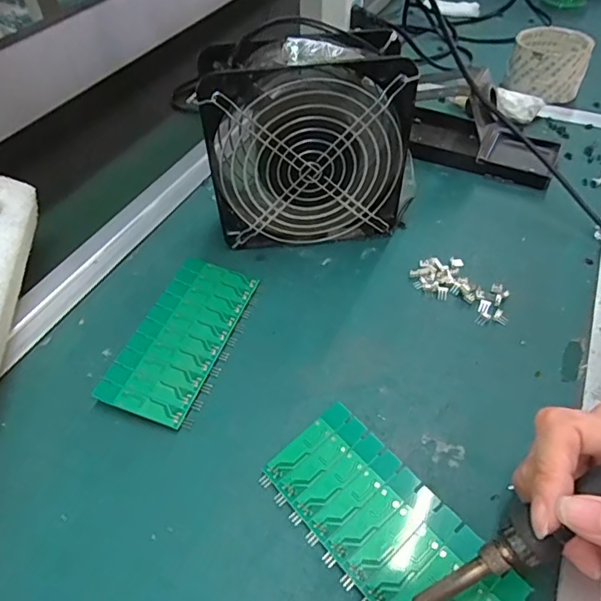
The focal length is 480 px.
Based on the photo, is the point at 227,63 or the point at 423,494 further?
the point at 227,63

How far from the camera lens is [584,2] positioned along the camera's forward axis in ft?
2.643

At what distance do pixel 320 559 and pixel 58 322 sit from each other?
261 millimetres

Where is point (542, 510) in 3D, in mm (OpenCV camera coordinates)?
(100, 86, 194)

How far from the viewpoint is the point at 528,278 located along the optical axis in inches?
15.21

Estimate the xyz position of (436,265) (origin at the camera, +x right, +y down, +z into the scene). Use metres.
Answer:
(0.111, -0.028, 0.392)

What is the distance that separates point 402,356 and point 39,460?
0.810 feet

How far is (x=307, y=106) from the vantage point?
0.333m

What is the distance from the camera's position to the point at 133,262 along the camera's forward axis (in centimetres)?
41.4

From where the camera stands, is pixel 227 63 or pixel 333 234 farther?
pixel 333 234

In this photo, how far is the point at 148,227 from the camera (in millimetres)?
433

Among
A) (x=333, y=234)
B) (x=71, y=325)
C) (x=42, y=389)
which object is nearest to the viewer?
(x=42, y=389)

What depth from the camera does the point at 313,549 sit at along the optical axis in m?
0.255

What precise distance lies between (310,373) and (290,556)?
12.1 cm

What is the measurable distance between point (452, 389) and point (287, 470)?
0.125 meters

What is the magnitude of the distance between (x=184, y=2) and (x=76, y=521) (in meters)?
0.670

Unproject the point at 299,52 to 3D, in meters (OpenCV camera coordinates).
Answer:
(0.000, -0.160, 0.315)

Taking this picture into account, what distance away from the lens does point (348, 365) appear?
0.337 meters

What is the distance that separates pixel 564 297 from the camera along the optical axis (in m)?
0.371

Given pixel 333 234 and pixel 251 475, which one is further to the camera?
pixel 333 234

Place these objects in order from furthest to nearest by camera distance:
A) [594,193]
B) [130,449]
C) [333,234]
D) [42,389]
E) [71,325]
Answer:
[594,193] > [333,234] > [71,325] > [42,389] > [130,449]

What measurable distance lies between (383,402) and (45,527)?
21.6 centimetres

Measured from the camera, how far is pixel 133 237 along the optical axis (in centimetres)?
42.8
